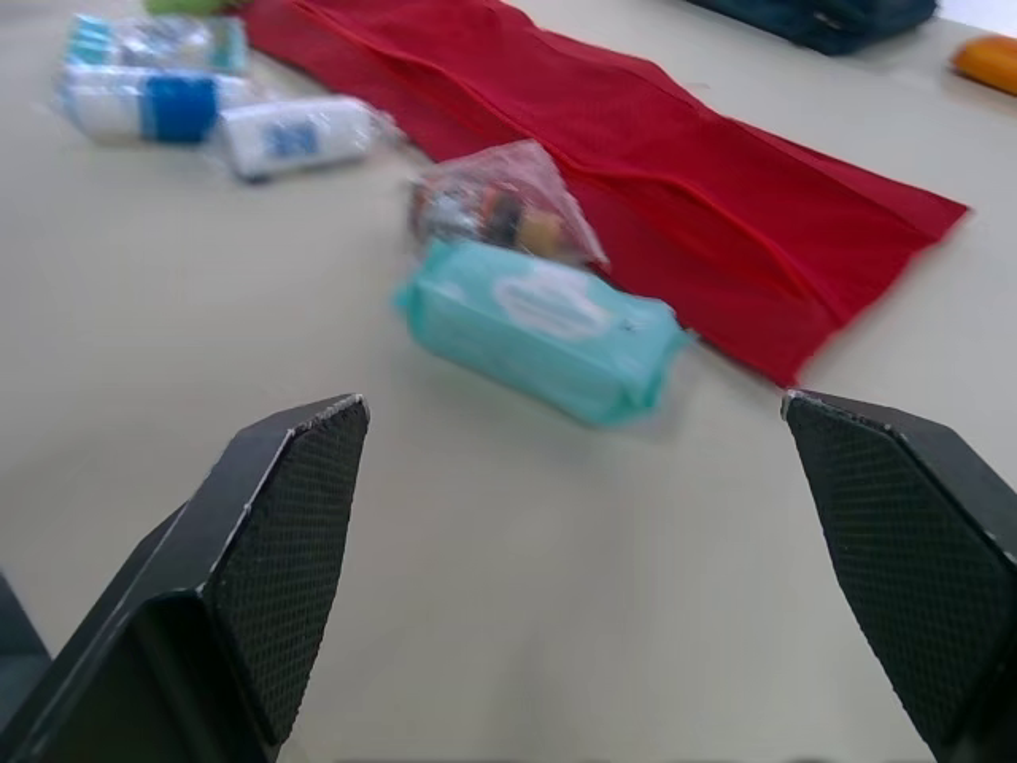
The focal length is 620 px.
Question: If the image's left-right axis were kept as is, which side of the wipes pack would the red pouch be on: right or left?
(1) left (2) right
Answer: 2

Question: To grab the red pouch from the side while staying clear of the wipes pack, approach from its right or left side, camera's view?
(1) left (2) right
Answer: 2

